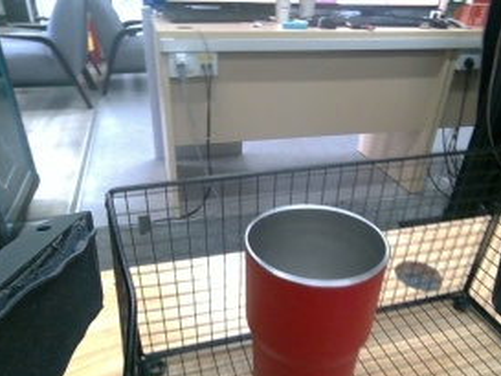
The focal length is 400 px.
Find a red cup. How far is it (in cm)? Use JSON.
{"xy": [318, 252], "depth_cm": 28.1}
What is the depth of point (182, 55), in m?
1.380
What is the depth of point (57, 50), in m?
2.709
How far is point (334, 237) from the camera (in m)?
0.275
